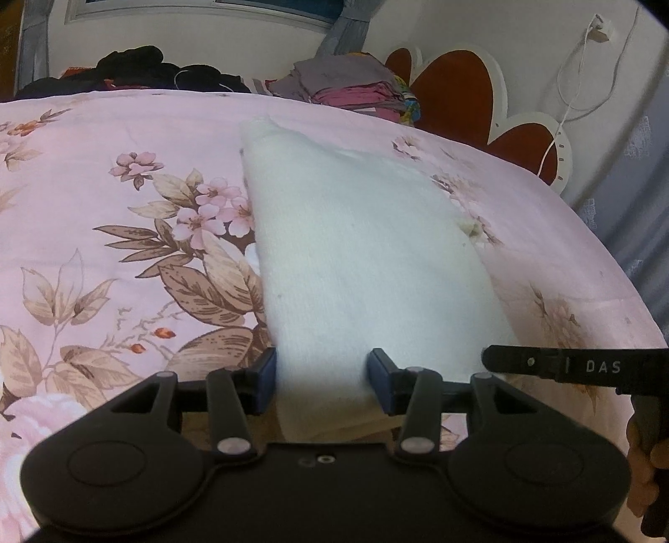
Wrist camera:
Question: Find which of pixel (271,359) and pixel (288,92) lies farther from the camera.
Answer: Pixel (288,92).

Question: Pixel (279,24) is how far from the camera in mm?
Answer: 1323mm.

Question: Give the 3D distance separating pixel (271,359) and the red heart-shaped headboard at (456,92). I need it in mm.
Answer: 1542mm.

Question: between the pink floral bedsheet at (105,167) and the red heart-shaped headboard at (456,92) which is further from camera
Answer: The red heart-shaped headboard.

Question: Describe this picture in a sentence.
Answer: A black gripper is held over a bed with a flowery cover, where a folded white cloth lies, with piles of clothes and fabric farther back.

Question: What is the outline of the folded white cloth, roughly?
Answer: Roughly rectangular

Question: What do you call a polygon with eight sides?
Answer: A polygon with eight sides is called an octagon.

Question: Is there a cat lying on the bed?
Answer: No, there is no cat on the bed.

